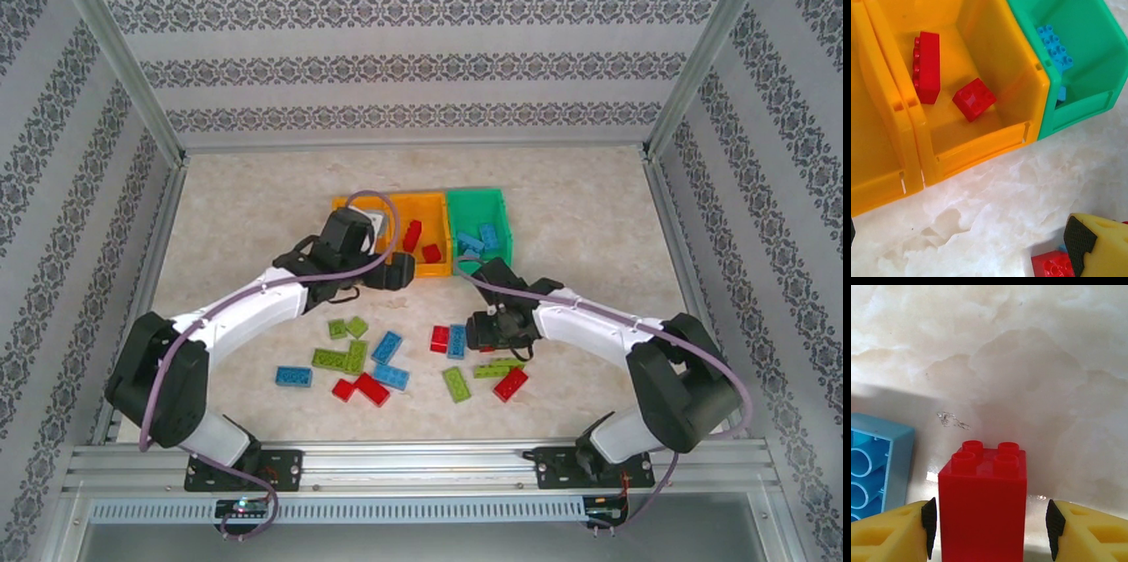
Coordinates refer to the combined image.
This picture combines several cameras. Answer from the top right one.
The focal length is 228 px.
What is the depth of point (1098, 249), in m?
0.07
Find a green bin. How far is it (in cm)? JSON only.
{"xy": [1098, 51], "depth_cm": 25.4}
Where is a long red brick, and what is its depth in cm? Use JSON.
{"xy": [927, 66], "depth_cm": 21.3}
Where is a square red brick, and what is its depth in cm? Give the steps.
Position in the image: (974, 98)
Endpoints: (960, 110), (987, 88)
Span in the image = √((987 − 960)² + (110 − 88)²) = 35 px
Physical span ≈ 3.6 cm
Depth = focal length × physical span ÷ span in the image = 228 × 3.6 ÷ 35 = 23.5 cm
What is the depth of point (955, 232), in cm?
21.4
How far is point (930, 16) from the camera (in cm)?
24.6
